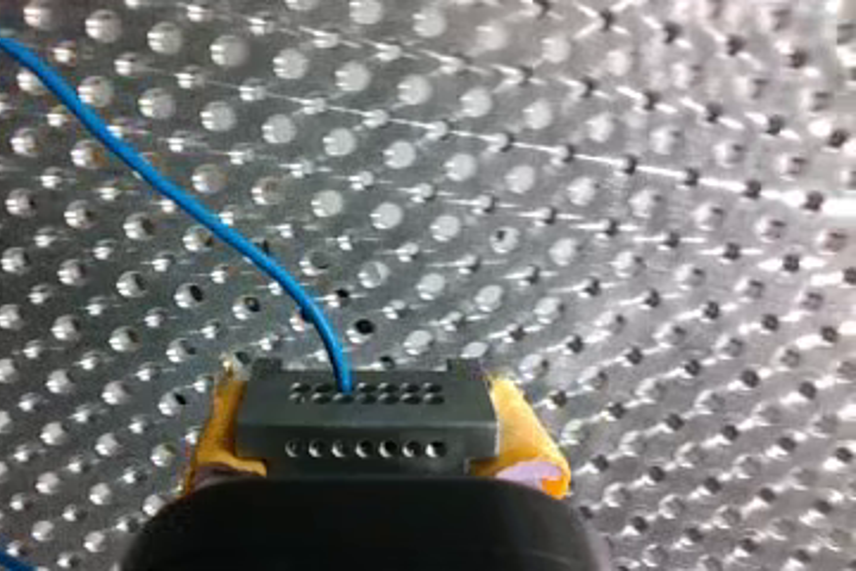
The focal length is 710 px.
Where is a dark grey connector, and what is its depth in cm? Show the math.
Position in the image: (367, 419)
Edges: (234, 416), (495, 416)
Apparent span = 495 - 234 = 261 px
Real span ~ 4.1 cm
Distance from the camera = focal length * real span / apparent span = 710 * 4.1 / 261 = 11.2 cm
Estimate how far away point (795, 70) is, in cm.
21.8
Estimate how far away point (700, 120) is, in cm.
22.3
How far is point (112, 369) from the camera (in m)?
0.252
